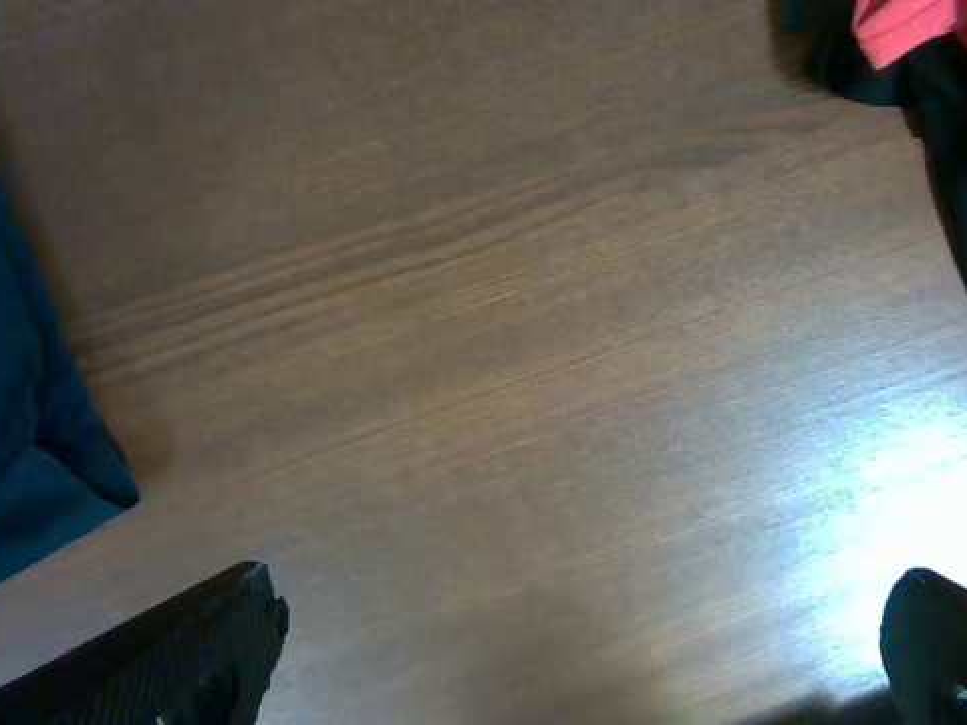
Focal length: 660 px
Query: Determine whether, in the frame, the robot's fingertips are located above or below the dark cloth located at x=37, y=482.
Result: Below
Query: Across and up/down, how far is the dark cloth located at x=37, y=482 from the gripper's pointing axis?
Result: Left: 27.2 cm; down: 11.8 cm
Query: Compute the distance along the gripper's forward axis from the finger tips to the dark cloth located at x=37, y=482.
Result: ~19.5 cm
